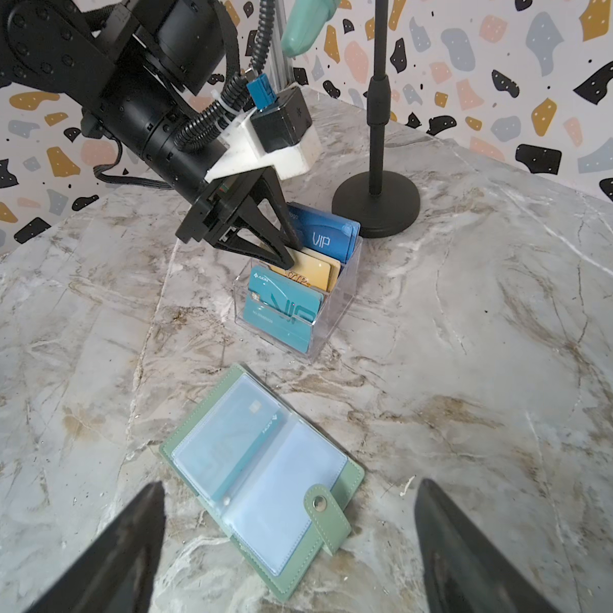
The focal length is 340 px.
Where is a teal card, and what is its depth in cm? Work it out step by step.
Location: (232, 446)
Edges: (205, 417), (252, 458)
Size in pixels = sqrt((252 - 205)^2 + (458 - 417)^2) = 62 px
Physical size: about 5.7 cm
Depth = focal length * physical size / size in pixels = 340 * 5.7 / 62 = 31.3 cm
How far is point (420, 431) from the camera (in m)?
0.293
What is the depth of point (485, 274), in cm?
37.1
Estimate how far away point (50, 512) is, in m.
0.307
